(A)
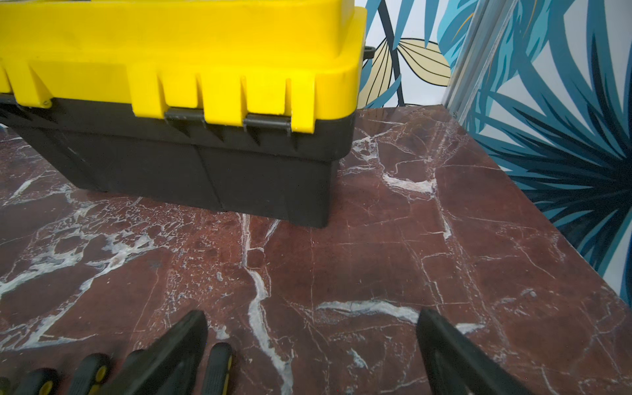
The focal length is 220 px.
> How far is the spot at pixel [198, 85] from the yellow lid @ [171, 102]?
21 millimetres
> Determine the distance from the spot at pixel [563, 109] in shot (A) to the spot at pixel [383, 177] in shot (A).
225 millimetres
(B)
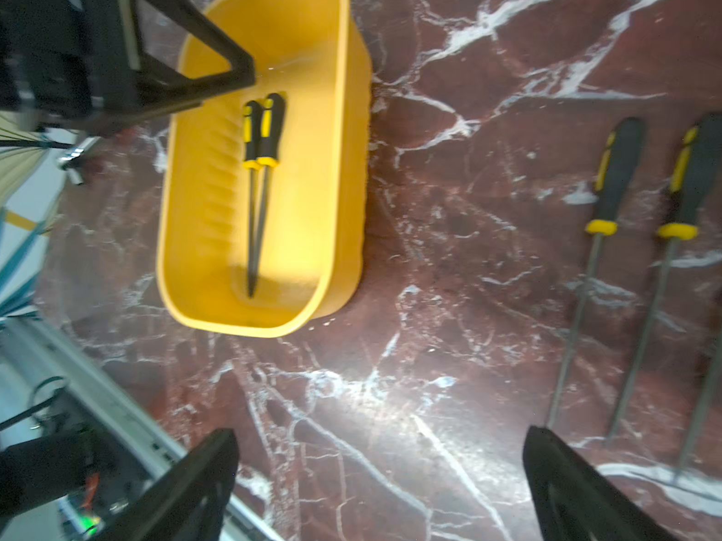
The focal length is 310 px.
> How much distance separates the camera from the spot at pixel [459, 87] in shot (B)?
224 millimetres
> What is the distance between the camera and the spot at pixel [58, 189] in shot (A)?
294 millimetres
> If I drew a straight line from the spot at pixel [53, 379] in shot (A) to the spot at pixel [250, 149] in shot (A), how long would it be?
207 millimetres
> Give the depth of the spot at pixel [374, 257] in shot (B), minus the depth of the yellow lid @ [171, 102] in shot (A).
108 millimetres
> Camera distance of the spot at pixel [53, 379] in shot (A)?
158 millimetres
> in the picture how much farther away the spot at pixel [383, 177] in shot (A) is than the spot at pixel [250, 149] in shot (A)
132 millimetres
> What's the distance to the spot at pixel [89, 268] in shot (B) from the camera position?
435 millimetres
